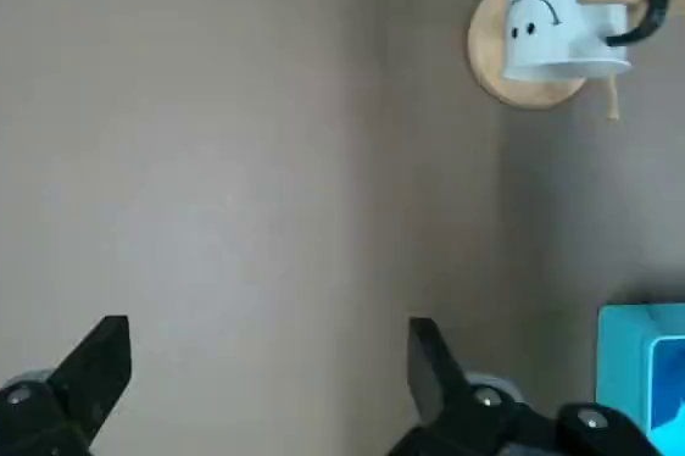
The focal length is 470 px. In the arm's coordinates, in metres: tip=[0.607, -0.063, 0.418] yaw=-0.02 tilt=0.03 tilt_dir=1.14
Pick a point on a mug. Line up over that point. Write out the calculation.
Mug: at (558, 38)
Where the gripper would land: (291, 179)
Offset right in the image ≈ 0.205 m
Offset up in the image ≈ 0.129 m
Image right, in the arm's axes = (cos(yaw), sin(yaw)) = (cos(-0.02), sin(-0.02)) = (1.000, -0.020)
Image up, in the arm's axes = (-sin(yaw), cos(yaw)) = (0.020, 1.000)
Move = offset right · image right + offset up · image up = 0.205 · (1.000, -0.020) + 0.129 · (0.020, 1.000) = (0.208, 0.125) m
Target = tip + move = (0.607, -0.063) + (0.208, 0.125) = (0.815, 0.062) m
Length of the move = √(0.208² + 0.125²) = 0.243 m
Lined up to begin with (within 0.02 m)? 0.243 ≥ 0.02, so no
